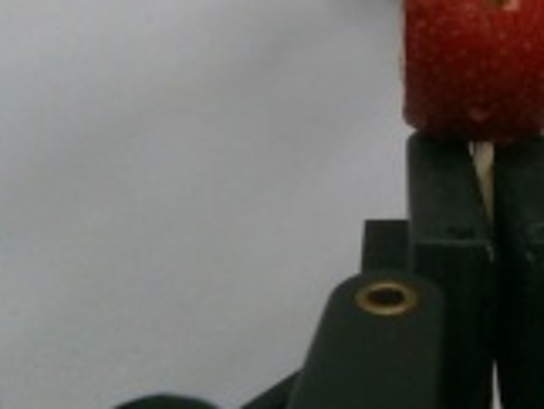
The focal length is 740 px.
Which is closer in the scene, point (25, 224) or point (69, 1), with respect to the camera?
point (25, 224)

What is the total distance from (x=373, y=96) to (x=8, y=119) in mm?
89

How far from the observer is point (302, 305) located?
0.160 metres

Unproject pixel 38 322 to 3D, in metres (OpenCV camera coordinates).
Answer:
(-0.046, 0.024, 0.162)

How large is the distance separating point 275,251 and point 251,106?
0.042 metres

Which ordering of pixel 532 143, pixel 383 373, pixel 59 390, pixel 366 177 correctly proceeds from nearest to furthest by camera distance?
pixel 383 373, pixel 532 143, pixel 59 390, pixel 366 177

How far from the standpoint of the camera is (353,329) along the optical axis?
0.222ft

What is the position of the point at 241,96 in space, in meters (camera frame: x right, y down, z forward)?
(-0.007, -0.028, 0.190)

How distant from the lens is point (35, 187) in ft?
0.588

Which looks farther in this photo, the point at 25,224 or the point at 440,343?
the point at 25,224

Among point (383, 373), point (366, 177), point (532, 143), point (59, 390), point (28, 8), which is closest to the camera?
point (383, 373)

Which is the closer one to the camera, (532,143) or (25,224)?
(532,143)

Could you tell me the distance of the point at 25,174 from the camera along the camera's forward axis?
7.13 inches

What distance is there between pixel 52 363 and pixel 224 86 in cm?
7.7

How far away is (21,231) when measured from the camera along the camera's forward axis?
173 mm

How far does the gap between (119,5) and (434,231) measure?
0.508ft

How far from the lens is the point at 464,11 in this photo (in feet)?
0.265

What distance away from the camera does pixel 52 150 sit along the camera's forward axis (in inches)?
7.25

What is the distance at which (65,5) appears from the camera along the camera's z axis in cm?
21.0

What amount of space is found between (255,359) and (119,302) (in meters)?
0.031

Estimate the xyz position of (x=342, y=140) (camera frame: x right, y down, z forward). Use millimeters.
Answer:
(18, -16, 182)

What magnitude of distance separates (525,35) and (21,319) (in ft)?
0.398

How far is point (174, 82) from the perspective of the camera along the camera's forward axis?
19.3 centimetres
